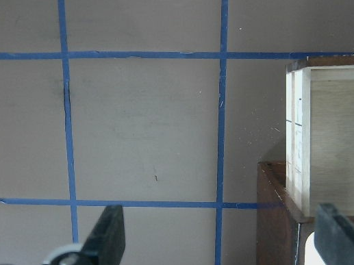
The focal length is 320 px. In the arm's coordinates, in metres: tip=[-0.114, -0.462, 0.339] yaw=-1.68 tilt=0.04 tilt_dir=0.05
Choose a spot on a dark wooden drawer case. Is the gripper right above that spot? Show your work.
Dark wooden drawer case: at (273, 226)
Spot straight below the gripper: (210, 120)
Offset right in the image ≈ 0.073 m
Offset up in the image ≈ -0.115 m
Image right, in the arm's axes = (cos(yaw), sin(yaw)) = (cos(-1.68), sin(-1.68)) = (-0.109, -0.994)
Image up, in the arm's axes = (-sin(yaw), cos(yaw)) = (0.994, -0.109)
Move = offset right × image right + offset up × image up = 0.073 × (-0.109, -0.994) + (-0.115) × (0.994, -0.109) = (-0.122, -0.060) m
Goal = tip + move = (-0.114, -0.462) + (-0.122, -0.060) = (-0.236, -0.522) m
Length of the move = √((-0.122)² + (-0.060)²) = 0.136 m
Lined up (within 0.02 m)? 0.136 ≥ 0.02, so no
